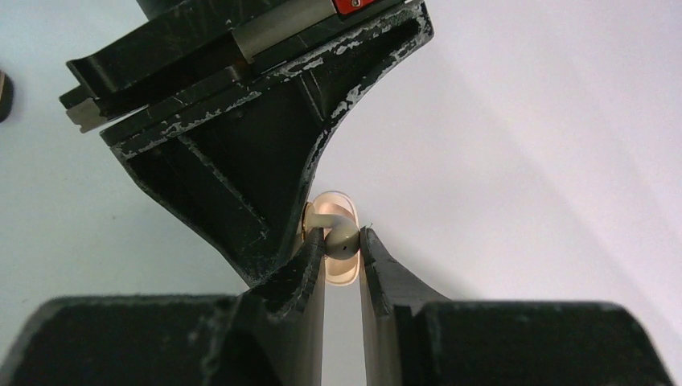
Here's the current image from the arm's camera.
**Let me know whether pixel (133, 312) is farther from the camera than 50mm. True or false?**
False.

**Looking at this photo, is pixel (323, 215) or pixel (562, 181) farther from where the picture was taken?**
Pixel (562, 181).

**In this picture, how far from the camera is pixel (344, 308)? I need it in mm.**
652mm.

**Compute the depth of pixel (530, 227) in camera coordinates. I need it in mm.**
570mm.

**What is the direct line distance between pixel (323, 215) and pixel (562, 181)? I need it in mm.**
534mm.

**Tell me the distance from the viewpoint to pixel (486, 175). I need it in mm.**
577mm.

